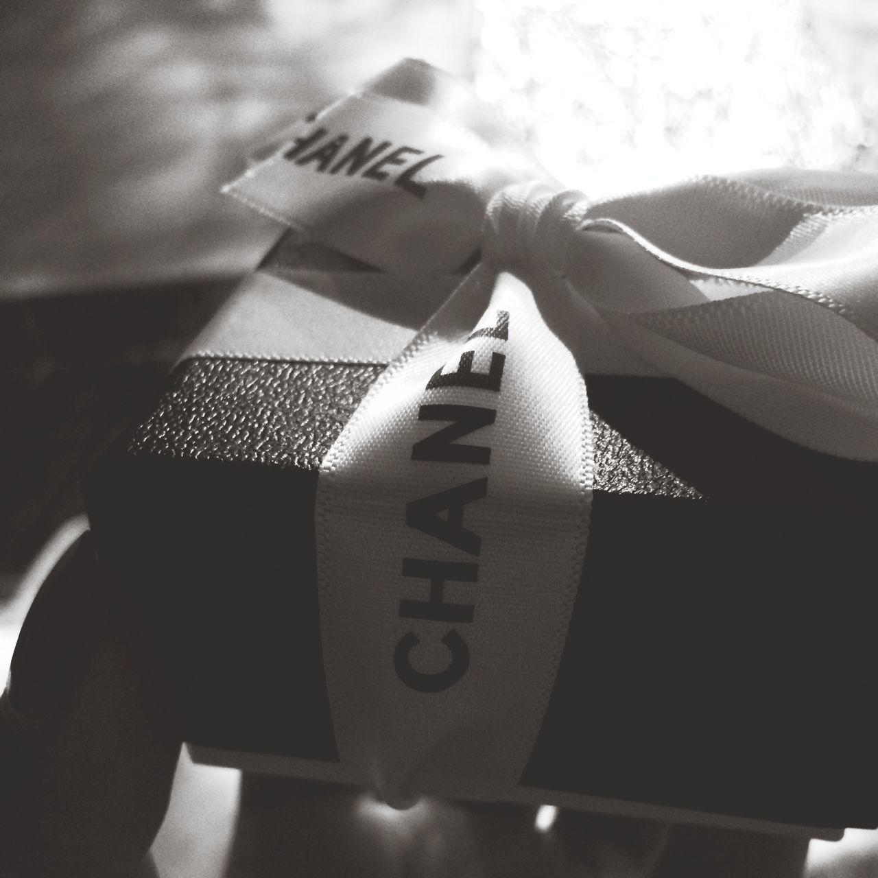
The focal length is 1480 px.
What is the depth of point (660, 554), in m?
0.131
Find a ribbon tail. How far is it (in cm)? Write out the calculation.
Location: (455, 546)
Opposite edges: (407, 801), (495, 274)
Span in the image = √((495 - 407)² + (801 - 274)²) = 534 px
True span ≈ 4.9 cm
Distance from the camera = focal length × true span / span in the image = 1480 × 4.9 / 534 = 13.6 cm
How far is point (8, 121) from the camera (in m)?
0.193
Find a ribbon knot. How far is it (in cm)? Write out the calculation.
Location: (531, 228)
Opposite edges: (483, 258), (583, 194)
Span in the image = √((583 - 483)² + (258 - 194)²) = 119 px
True span ≈ 1.2 cm
Distance from the camera = focal length × true span / span in the image = 1480 × 1.2 / 119 = 14.9 cm
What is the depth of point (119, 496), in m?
0.136
